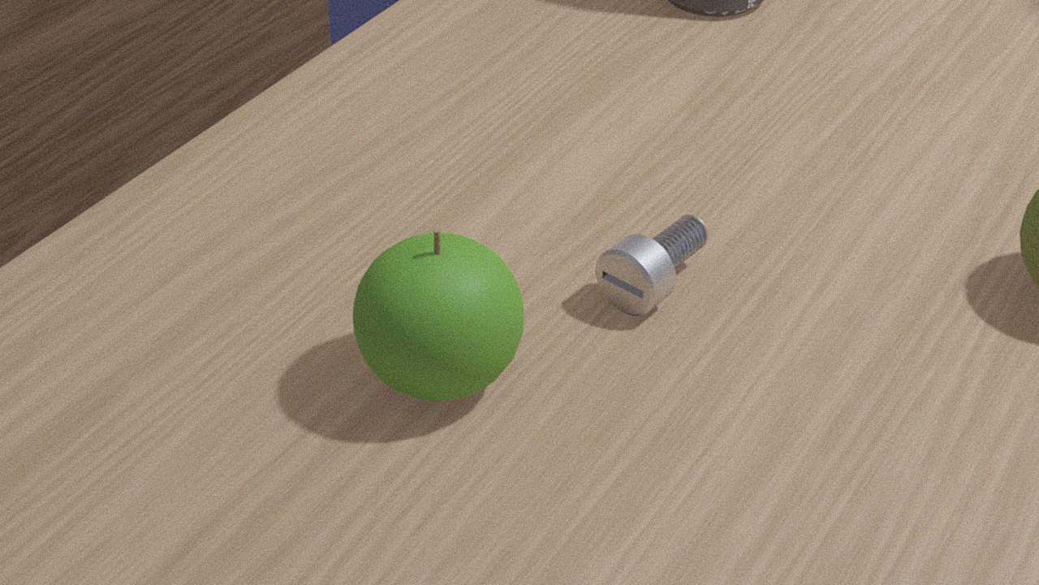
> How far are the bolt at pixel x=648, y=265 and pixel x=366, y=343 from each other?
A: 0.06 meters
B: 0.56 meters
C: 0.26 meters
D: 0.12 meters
D
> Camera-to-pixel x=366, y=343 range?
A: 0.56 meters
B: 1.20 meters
A
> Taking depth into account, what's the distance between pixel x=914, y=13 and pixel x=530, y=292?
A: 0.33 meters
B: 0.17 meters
A
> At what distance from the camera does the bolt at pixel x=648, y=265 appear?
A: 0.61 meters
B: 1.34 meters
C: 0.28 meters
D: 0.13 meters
A
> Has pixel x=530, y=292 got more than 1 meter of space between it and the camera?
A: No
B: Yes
A
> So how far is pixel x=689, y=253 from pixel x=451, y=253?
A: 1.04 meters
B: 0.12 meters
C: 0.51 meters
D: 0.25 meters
B
